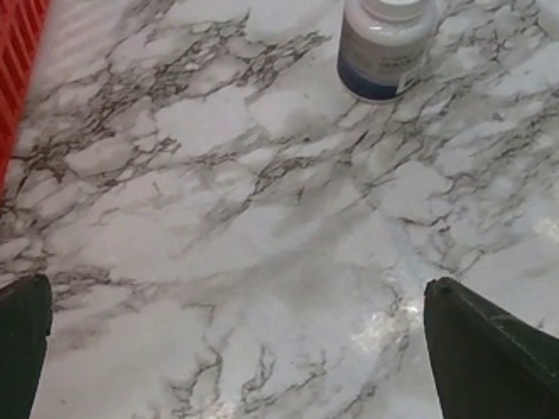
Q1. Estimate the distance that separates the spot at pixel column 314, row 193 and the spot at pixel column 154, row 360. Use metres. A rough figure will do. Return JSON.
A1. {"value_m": 0.13}

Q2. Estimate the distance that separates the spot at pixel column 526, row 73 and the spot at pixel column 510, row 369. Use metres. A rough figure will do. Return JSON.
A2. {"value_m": 0.37}

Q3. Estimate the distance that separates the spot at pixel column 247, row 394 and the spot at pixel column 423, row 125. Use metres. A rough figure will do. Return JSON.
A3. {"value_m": 0.19}

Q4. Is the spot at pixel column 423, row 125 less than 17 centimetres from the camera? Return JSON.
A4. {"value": false}

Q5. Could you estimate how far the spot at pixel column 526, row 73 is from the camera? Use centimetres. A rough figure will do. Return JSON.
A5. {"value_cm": 42}

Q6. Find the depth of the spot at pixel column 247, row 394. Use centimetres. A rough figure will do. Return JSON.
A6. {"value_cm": 35}

